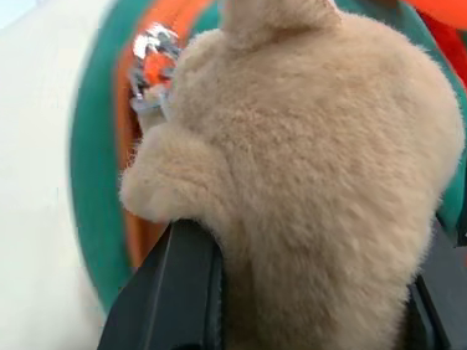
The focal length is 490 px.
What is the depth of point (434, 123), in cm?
7.1
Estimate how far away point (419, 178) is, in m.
0.067
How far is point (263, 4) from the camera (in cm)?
7.4
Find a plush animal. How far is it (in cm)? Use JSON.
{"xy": [308, 142], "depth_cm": 7.0}
